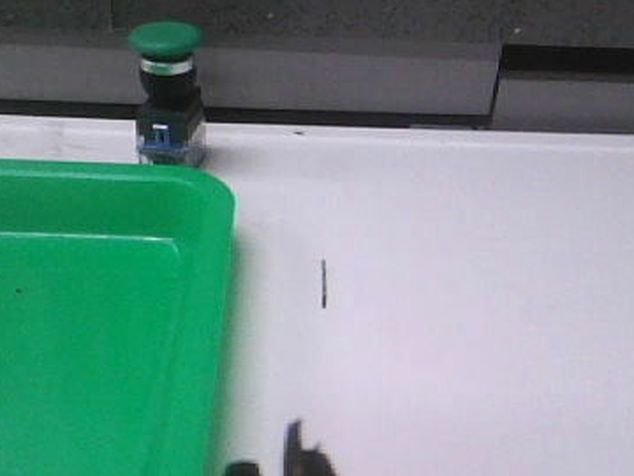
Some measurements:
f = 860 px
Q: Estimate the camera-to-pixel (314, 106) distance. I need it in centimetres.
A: Around 54.3 cm.
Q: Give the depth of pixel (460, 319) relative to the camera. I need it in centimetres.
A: Around 37.9 cm.
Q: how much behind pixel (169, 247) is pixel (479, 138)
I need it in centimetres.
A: Around 12.0 cm.
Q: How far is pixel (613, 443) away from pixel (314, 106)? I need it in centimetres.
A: Around 29.3 cm.
